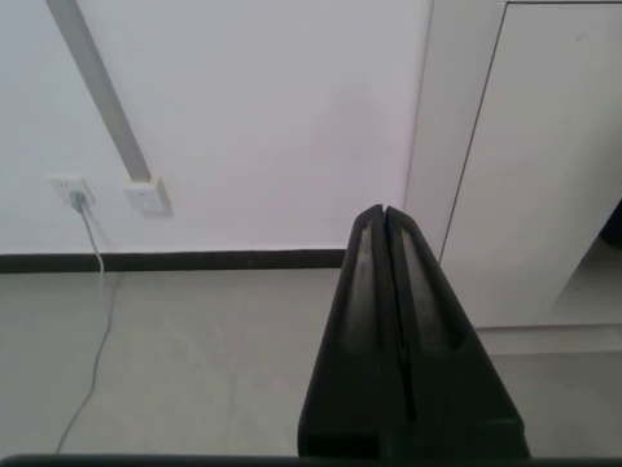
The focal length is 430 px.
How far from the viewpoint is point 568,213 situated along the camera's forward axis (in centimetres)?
65.2

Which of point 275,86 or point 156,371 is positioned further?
point 156,371

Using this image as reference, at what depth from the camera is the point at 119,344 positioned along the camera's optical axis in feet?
3.742

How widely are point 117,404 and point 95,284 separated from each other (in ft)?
1.212

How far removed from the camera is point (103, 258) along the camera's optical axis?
1.247 meters

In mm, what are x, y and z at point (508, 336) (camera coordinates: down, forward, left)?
(264, 1043, -506)

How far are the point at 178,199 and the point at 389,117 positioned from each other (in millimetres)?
548

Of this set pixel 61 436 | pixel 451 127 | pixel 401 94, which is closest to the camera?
pixel 451 127

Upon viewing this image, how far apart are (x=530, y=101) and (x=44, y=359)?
1229 millimetres

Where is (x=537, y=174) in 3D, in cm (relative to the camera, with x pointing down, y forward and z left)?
(-8.6, 58.9, -32.8)

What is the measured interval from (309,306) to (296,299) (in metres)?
0.044

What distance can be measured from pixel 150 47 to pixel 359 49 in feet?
1.245

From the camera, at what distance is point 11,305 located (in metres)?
1.237

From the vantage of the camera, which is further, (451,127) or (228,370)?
(228,370)

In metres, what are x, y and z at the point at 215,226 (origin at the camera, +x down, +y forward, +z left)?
(-0.019, 1.143, 0.247)

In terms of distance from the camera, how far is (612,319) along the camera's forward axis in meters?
0.924

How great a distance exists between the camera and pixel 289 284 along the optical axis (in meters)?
1.216

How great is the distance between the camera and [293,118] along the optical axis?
894 millimetres

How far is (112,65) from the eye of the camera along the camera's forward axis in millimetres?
831

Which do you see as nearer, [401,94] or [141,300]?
[401,94]

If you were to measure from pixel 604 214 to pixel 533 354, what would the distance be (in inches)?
20.96

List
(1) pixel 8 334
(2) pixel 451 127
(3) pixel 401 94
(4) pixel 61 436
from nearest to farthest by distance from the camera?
(2) pixel 451 127 → (3) pixel 401 94 → (4) pixel 61 436 → (1) pixel 8 334

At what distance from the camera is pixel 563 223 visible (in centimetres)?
67.1
